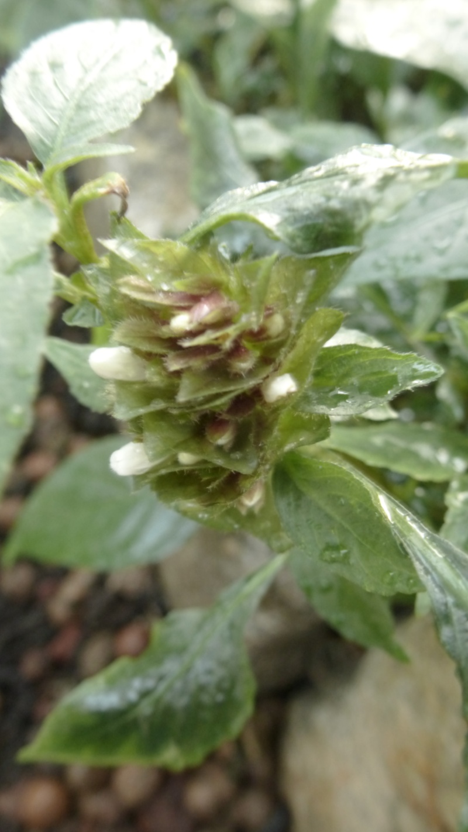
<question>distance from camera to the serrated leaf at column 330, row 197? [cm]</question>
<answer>13.9 cm</answer>
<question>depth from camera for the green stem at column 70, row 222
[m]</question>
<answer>0.157 m</answer>
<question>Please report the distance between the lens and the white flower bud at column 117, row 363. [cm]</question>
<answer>15.3 cm</answer>
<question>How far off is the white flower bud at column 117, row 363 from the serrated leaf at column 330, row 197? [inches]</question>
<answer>1.8 in</answer>
